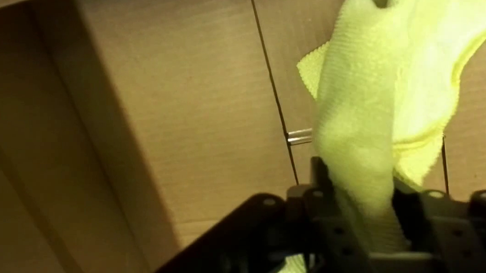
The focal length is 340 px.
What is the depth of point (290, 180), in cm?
27.3
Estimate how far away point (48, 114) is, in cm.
24.9
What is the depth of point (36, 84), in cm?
24.4
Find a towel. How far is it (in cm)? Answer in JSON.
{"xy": [385, 91], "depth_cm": 13.6}
